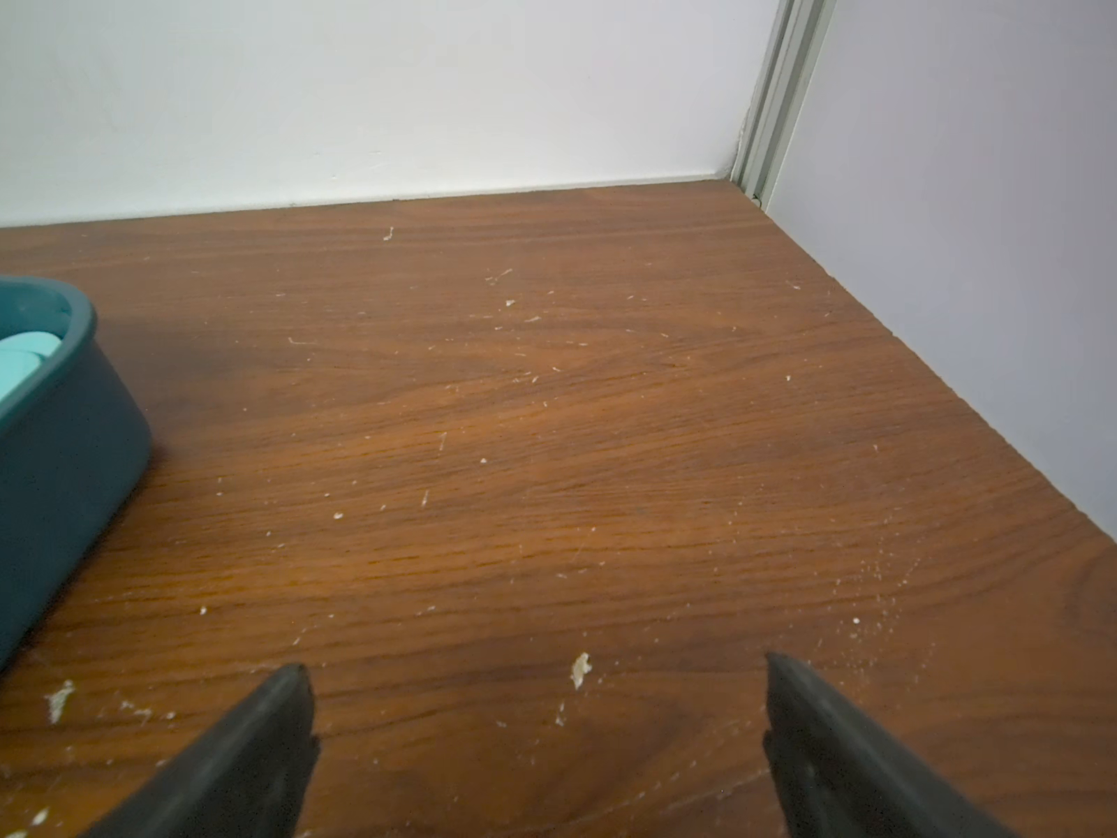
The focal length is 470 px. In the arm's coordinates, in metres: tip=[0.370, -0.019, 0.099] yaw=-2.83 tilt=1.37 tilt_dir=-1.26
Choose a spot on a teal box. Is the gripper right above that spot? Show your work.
Teal box: at (15, 494)
Spot straight below the gripper: (516, 824)
Offset right in the image ≈ -0.180 m
Offset up in the image ≈ 0.070 m
Image right, in the arm's axes = (cos(yaw), sin(yaw)) = (cos(-2.83), sin(-2.83)) = (-0.952, -0.307)
Image up, in the arm's axes = (-sin(yaw), cos(yaw)) = (0.307, -0.952)
Move = offset right * image right + offset up * image up = -0.180 * (-0.952, -0.307) + 0.070 * (0.307, -0.952) = (0.193, -0.011) m
New position = tip + move = (0.370, -0.019) + (0.193, -0.011) = (0.563, -0.030) m
Length of the move = sqrt(0.193^2 + (-0.011)^2) = 0.193 m
Lined up (within 0.02 m)? 0.193 >= 0.02, so no
